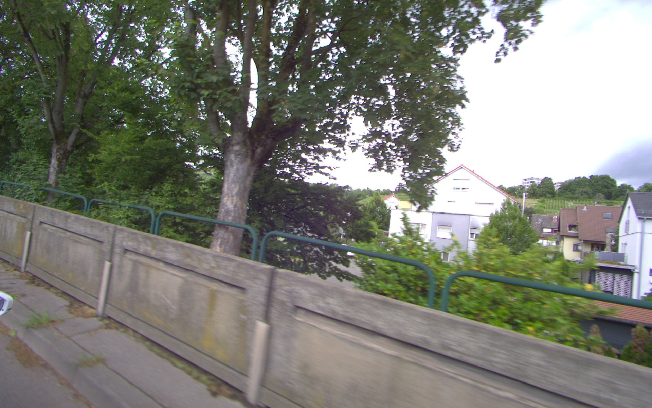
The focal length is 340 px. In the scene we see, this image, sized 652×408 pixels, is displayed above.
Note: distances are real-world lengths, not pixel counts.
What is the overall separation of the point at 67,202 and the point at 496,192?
36974 mm

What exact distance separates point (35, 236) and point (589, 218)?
73.6 meters

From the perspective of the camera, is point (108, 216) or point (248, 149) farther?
point (108, 216)

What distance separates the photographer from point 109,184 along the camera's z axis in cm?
958

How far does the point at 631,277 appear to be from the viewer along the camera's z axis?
2444cm

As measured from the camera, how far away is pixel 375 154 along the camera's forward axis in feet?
27.4

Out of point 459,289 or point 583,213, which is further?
point 583,213

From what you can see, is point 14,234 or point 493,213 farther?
point 493,213

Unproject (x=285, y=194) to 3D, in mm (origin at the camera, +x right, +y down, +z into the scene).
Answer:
(-1458, -632, 11689)

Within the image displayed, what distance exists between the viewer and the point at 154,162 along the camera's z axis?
346 inches

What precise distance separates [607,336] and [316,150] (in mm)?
15278

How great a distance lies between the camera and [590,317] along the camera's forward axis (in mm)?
4205

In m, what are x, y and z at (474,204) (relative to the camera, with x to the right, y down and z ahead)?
(16.40, -0.88, 37.31)

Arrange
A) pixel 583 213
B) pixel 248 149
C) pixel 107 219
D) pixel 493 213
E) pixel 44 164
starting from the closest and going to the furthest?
pixel 248 149 → pixel 107 219 → pixel 44 164 → pixel 493 213 → pixel 583 213

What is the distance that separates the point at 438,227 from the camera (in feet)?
126

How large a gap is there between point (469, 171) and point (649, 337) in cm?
2796

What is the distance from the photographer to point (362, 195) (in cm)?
1217

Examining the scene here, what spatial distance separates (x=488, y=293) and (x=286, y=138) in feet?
14.9

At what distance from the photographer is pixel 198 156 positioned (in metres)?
11.7

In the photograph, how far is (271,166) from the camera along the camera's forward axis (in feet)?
31.8

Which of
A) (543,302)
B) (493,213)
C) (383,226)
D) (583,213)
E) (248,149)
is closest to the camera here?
(543,302)

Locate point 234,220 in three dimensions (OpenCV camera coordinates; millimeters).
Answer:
(-1788, 130, 6457)

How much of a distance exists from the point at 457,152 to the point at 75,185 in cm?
1184
